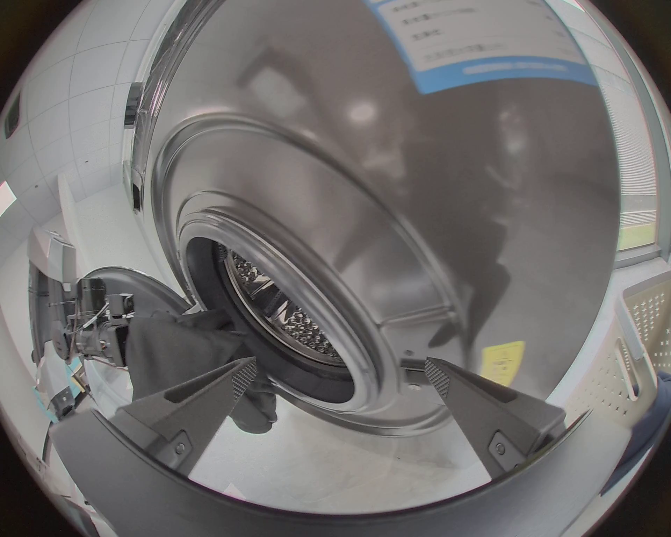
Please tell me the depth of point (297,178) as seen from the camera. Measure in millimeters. 70mm
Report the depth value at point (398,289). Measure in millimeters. 78mm
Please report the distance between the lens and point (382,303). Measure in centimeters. 8.7cm
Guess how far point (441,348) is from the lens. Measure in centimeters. 8.0cm
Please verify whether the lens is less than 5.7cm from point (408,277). no
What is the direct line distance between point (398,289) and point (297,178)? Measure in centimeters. 6.5cm
